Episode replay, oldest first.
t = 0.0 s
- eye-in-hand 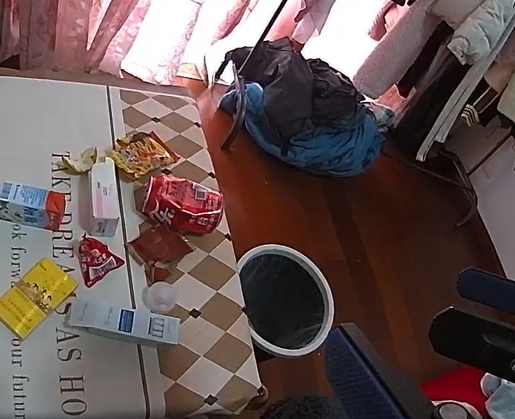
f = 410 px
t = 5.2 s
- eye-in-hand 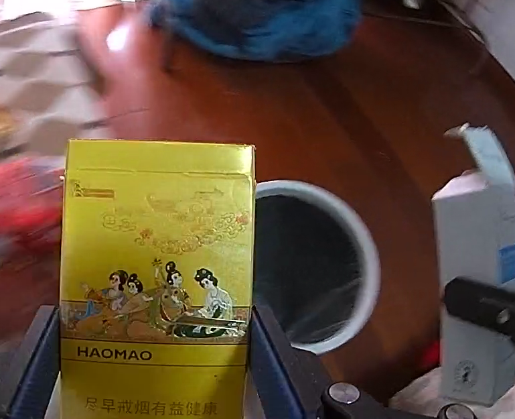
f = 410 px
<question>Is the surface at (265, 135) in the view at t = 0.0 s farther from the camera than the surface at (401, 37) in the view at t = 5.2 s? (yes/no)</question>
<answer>No.</answer>
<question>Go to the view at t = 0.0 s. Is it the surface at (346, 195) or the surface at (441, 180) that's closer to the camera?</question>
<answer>The surface at (346, 195).</answer>
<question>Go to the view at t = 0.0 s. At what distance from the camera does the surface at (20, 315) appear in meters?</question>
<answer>0.4m.</answer>
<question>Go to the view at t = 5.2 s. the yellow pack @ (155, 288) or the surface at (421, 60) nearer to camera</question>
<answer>The yellow pack @ (155, 288).</answer>
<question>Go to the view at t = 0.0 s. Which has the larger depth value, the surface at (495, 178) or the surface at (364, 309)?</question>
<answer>The surface at (495, 178).</answer>
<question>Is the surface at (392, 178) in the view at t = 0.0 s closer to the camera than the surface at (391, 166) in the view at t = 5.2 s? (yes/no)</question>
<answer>No.</answer>
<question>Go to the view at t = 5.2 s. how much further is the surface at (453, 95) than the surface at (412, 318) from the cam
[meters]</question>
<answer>0.5m.</answer>
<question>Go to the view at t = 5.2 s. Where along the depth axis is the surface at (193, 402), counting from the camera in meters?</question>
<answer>0.1m.</answer>
